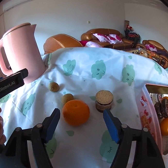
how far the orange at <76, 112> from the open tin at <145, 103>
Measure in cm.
About 12.9 cm apart.
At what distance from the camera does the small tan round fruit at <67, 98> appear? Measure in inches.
About 5.9 in.
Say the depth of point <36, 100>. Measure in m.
Approximately 0.167 m.
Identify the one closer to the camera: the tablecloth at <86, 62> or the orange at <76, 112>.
Looks like the orange.
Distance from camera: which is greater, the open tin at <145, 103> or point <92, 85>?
Looks like point <92, 85>.
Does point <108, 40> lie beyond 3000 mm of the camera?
no
